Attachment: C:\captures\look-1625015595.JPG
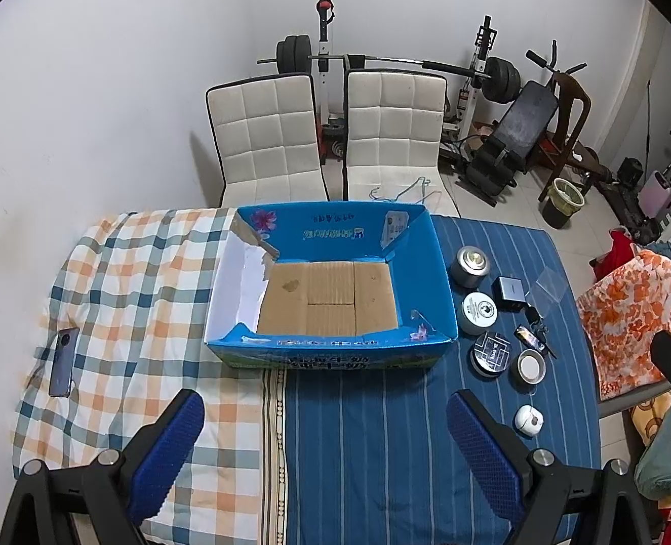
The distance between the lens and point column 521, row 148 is 1517 millimeters.
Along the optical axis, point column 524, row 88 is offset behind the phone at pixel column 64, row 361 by 1000 millimeters.
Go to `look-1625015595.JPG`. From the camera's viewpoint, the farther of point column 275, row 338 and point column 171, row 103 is point column 171, row 103.
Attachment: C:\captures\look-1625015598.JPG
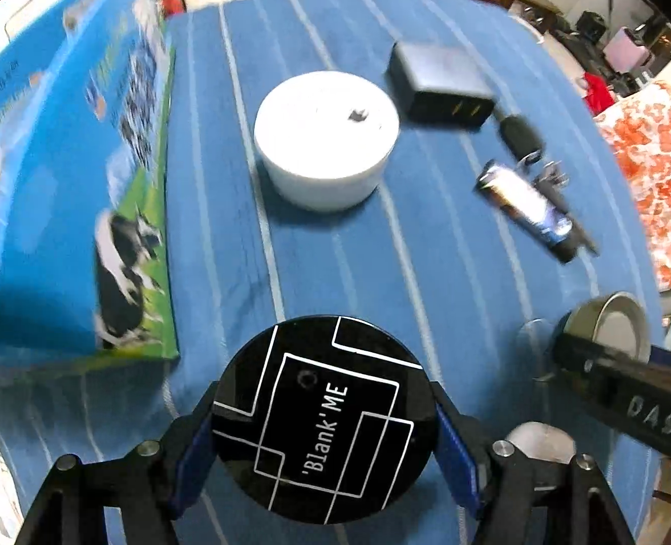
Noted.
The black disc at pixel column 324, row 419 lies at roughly 84 millimeters from the camera.
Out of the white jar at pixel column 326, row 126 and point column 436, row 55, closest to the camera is the white jar at pixel column 326, row 126.
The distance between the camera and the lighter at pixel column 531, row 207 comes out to 169 millimeters.
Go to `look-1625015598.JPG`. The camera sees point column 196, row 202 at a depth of 161 millimeters.
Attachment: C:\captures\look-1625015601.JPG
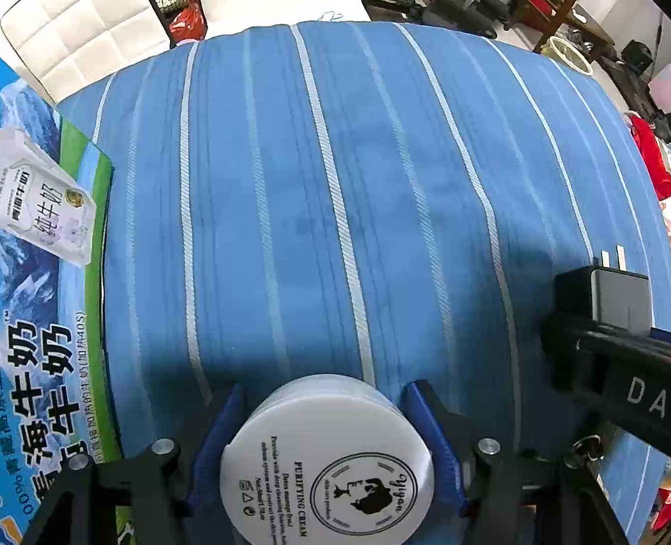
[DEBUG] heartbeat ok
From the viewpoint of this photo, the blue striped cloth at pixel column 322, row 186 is 134 millimeters away.
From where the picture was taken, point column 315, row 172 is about 136 millimeters away.
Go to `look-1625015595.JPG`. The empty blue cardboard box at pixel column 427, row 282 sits 458 millimeters from the camera.
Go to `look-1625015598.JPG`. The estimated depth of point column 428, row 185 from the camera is 168 millimeters.
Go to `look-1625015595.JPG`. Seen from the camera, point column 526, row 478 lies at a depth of 60 millimeters.
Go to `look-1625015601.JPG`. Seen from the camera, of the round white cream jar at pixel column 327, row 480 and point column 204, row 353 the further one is point column 204, row 353.
